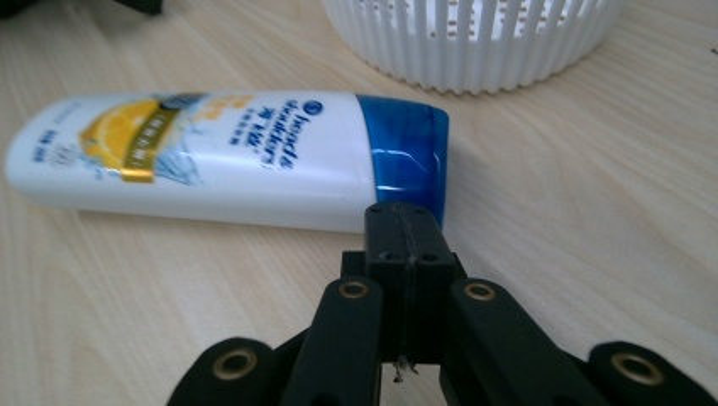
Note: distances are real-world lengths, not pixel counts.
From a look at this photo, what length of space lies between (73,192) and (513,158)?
17.2 centimetres

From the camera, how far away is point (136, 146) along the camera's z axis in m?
0.13

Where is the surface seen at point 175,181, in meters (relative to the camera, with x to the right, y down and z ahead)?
(-0.065, -0.007, 0.131)

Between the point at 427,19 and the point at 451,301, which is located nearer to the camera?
the point at 451,301

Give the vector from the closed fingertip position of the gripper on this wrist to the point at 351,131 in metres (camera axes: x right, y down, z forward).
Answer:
(-0.011, -0.030, 0.010)

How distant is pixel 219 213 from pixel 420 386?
91 mm

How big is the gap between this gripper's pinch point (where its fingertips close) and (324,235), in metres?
0.04

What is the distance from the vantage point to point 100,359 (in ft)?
0.43

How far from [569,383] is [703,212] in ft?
0.39

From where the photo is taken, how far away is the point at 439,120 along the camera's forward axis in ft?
0.41

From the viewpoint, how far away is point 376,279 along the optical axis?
0.245ft

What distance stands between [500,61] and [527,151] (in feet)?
0.12

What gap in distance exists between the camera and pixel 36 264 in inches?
6.18

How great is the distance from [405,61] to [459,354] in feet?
0.41

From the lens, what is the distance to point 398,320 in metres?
0.08

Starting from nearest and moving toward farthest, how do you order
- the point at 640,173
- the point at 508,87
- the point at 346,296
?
the point at 346,296, the point at 640,173, the point at 508,87

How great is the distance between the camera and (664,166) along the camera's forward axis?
133 millimetres

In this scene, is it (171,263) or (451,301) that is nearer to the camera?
(451,301)

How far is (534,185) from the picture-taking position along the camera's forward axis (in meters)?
0.14

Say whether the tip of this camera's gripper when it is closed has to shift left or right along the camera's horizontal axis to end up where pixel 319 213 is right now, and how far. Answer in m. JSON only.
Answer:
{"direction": "left", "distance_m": 0.022}

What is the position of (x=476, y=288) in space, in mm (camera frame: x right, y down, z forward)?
(23, 17, 71)

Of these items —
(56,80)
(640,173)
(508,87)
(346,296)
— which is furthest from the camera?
(56,80)

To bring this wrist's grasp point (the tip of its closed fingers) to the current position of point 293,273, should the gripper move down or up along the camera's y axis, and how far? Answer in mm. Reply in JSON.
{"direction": "down", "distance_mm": 20}

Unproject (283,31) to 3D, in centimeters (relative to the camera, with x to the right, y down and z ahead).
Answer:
(-4.3, -9.8, 21.0)

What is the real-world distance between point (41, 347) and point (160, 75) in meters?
0.15

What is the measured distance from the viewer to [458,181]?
144 mm

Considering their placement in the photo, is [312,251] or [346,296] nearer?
[346,296]
